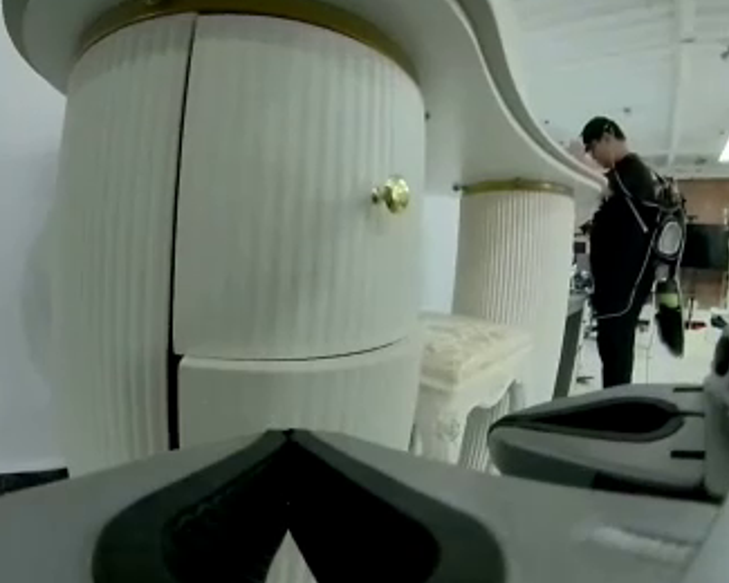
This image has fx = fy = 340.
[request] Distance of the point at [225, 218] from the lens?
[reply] 18.0 cm.
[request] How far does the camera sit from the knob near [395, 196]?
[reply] 21.8 cm.
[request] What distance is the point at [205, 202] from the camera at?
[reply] 17.6 cm.
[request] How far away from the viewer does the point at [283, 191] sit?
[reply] 19.0 cm.
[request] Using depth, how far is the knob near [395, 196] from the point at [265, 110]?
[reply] 9.8 cm.
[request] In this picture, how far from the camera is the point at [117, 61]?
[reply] 16.3 cm.
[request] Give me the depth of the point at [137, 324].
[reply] 18.0 cm.
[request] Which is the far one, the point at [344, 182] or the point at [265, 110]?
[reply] The point at [344, 182].
